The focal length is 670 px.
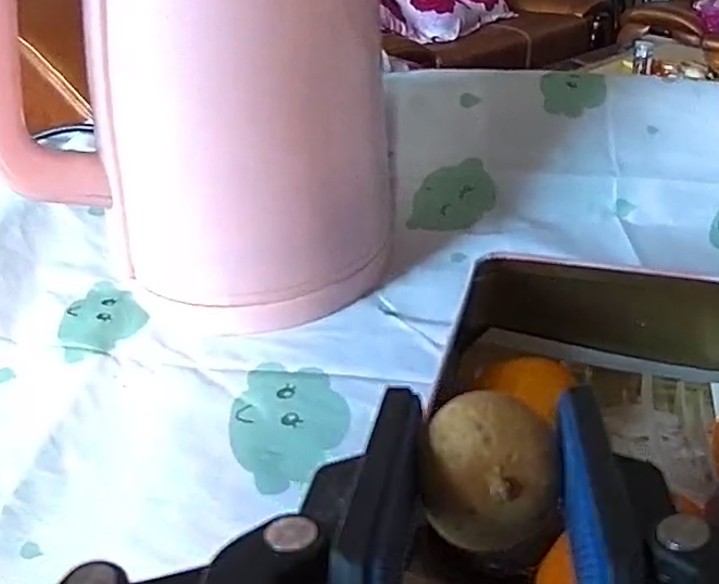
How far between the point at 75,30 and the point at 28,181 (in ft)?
3.399

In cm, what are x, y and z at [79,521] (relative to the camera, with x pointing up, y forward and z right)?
(-7.7, 20.0, -9.6)

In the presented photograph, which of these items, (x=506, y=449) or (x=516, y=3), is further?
(x=516, y=3)

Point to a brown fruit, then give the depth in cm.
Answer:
(489,481), 10.1 cm

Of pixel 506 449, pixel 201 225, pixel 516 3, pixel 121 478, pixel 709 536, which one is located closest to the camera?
pixel 709 536

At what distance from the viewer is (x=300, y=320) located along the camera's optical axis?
0.292 metres

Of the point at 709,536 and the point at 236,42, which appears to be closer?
the point at 709,536

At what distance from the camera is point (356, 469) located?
10.0 cm

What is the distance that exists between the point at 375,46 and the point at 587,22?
3281mm

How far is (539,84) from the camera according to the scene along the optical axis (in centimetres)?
39.9

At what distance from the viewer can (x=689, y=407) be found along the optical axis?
0.226 m

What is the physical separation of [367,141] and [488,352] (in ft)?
0.357

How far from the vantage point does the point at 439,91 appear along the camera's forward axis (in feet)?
1.323

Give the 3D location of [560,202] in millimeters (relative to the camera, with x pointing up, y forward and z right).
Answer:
(51, 365, 114)

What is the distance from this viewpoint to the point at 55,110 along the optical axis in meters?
1.055

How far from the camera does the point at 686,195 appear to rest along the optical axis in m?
0.358

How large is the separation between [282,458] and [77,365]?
0.357 ft

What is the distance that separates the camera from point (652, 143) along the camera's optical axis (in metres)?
0.374
